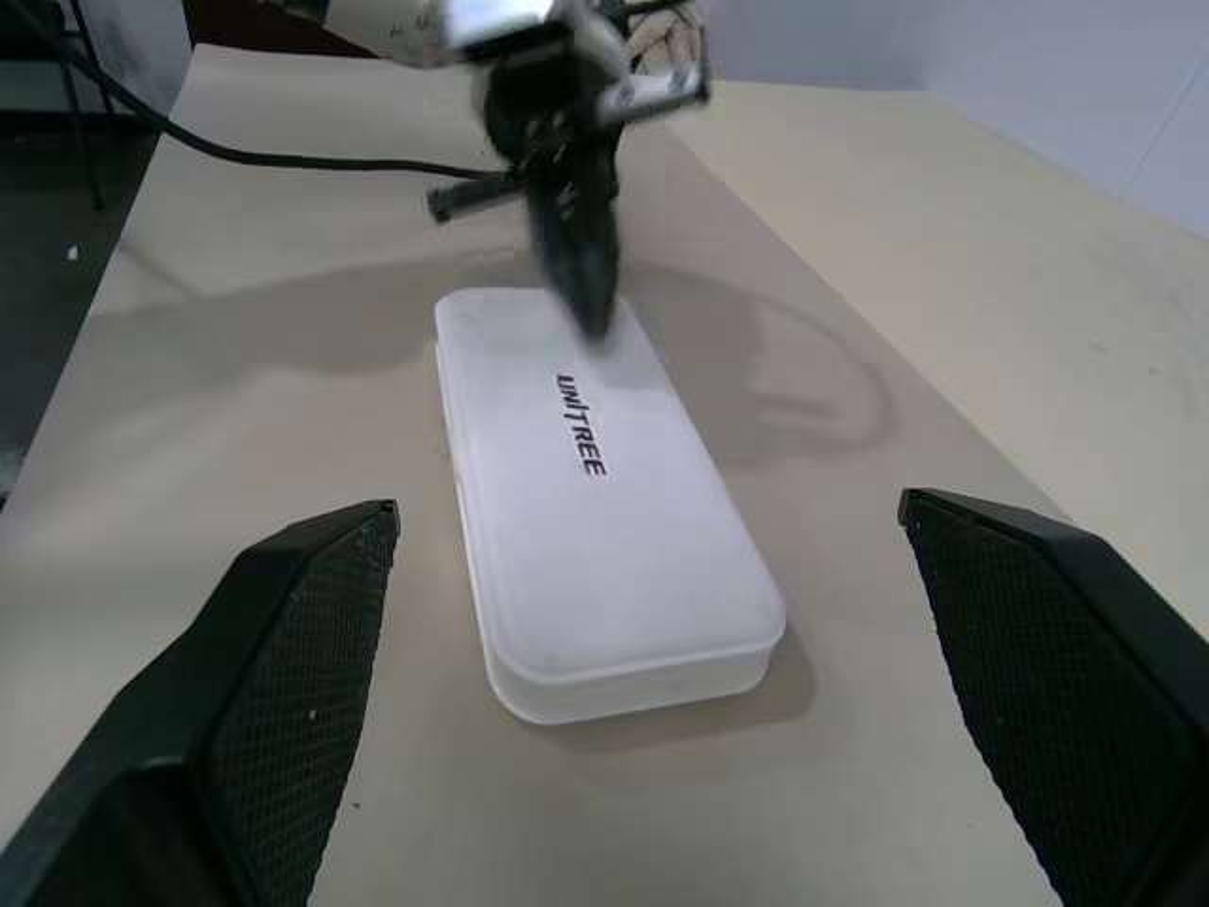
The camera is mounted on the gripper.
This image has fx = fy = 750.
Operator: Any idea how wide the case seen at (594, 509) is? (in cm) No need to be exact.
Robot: 8cm
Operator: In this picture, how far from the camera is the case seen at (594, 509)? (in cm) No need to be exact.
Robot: 23cm
